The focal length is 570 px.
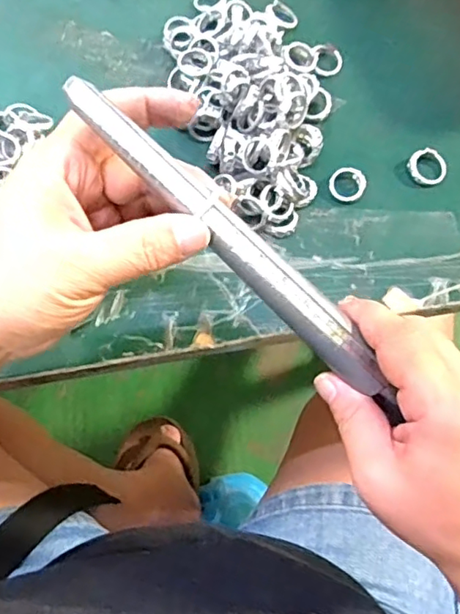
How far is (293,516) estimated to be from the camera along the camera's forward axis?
46.7cm

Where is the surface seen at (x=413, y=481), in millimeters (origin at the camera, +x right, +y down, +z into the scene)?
(74, 71, 230)

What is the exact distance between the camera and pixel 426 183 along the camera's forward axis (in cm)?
34.2

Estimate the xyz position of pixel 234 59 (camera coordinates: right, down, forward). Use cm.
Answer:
(0.3, -15.2, 34.9)

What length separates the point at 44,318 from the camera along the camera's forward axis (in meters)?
0.22

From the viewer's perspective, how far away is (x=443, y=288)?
32.1 cm

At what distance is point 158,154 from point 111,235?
3.8cm

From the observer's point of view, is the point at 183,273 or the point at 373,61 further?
the point at 373,61

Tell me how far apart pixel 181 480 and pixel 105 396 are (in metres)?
0.36

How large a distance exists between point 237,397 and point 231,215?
79.2 centimetres

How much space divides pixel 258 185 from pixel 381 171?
0.08 m

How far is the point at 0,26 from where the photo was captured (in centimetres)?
37.8

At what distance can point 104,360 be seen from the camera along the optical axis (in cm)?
30.5

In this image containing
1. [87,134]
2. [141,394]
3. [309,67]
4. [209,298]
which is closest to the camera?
[87,134]

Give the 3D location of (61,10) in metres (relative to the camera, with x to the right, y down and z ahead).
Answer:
(-0.113, -0.198, 0.382)

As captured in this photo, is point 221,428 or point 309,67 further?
point 221,428

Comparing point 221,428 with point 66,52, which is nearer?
point 66,52

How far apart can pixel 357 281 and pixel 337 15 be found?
19.2 cm

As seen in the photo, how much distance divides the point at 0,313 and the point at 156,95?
0.11 m

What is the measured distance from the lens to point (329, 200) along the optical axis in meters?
0.34

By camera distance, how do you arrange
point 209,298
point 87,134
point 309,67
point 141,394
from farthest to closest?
point 141,394 → point 309,67 → point 209,298 → point 87,134

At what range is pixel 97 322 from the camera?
0.31m

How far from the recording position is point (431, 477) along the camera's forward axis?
225mm
